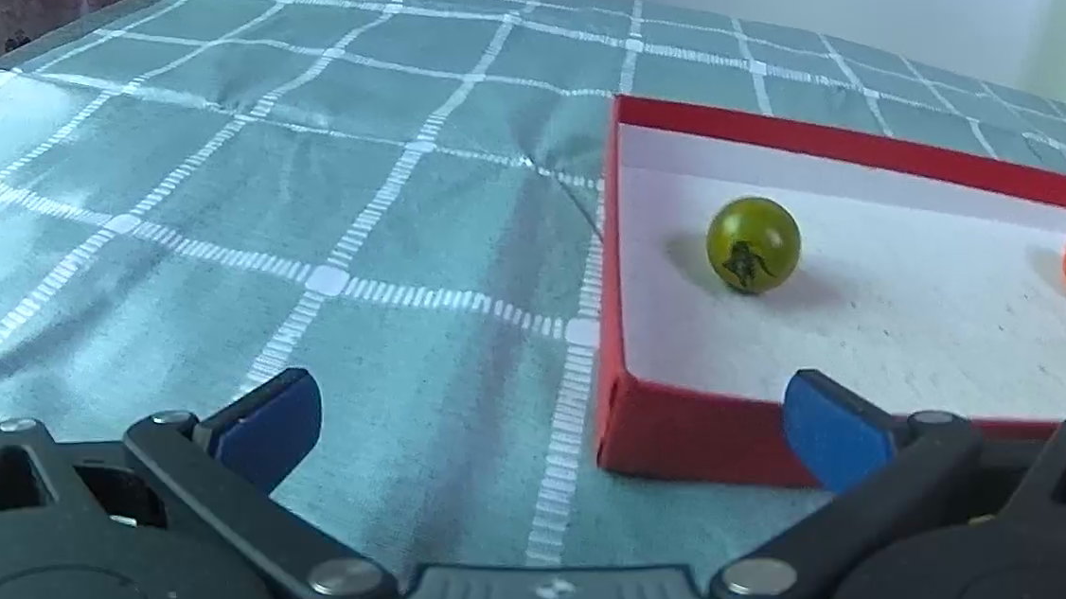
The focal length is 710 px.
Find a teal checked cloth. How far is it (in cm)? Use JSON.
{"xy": [196, 192], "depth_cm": 26.7}
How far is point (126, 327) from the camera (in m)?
0.194
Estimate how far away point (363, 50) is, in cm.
43.6
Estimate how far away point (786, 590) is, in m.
0.058
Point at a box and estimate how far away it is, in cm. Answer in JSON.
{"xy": [608, 268], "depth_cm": 21.0}
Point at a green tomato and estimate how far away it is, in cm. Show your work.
Position in the image: (755, 246)
Edge pixels: (753, 196), (753, 294)
Apparent size = 294 − 196 = 98 px
Real size ≈ 3.6 cm
Depth = focal length × real size / apparent size = 710 × 3.6 / 98 = 26.1 cm
